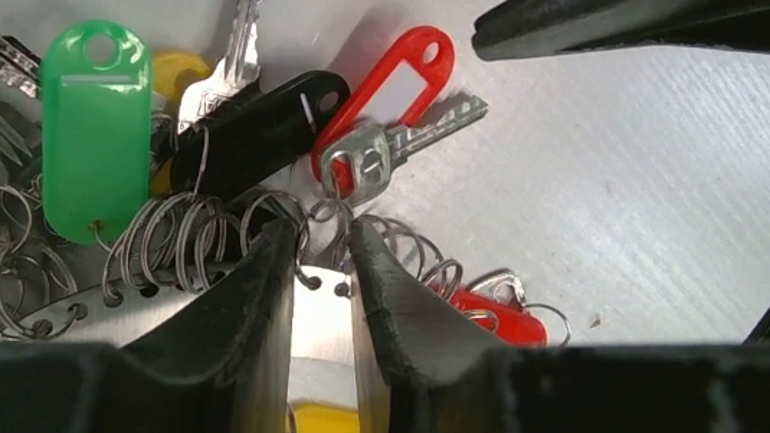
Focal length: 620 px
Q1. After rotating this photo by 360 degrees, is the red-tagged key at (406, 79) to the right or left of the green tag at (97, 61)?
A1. Right.

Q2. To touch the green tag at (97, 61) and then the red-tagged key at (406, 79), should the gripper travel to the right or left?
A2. Right.

